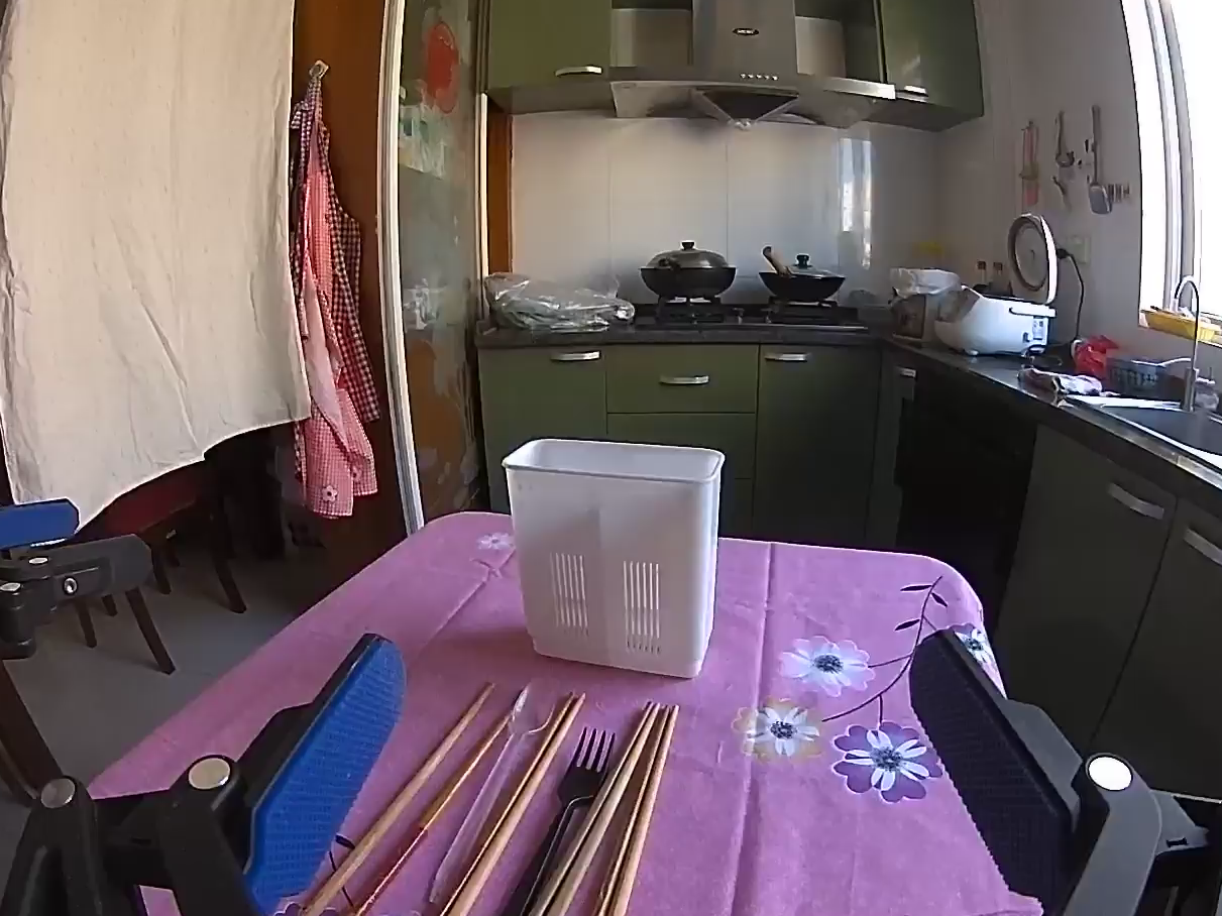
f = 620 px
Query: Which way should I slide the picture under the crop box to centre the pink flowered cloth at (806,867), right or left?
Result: left
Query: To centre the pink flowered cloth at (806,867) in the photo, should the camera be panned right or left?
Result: right
